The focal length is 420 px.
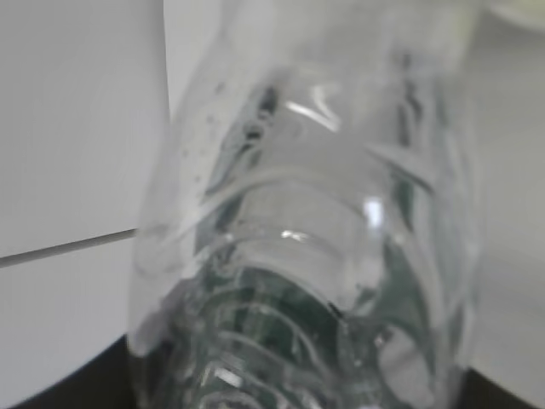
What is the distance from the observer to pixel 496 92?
206mm

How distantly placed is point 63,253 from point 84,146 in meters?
0.10

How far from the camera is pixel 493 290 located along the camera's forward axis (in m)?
0.22

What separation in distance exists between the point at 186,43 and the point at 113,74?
8.2 cm

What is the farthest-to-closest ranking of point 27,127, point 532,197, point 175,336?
point 27,127
point 532,197
point 175,336

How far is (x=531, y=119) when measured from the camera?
0.637 feet

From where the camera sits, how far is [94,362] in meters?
0.08

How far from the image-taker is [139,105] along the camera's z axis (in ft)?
1.37

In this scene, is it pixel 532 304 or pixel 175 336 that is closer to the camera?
pixel 175 336

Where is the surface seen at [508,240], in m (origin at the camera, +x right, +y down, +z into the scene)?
(0.117, 0.025, 0.209)

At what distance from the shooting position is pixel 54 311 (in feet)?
1.28

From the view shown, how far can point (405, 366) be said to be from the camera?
0.09 meters

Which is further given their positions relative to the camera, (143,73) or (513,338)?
(143,73)

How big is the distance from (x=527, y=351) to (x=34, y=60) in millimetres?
406

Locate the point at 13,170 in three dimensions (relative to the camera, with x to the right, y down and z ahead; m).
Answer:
(-0.220, -0.017, 0.358)

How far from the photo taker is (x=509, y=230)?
208 mm
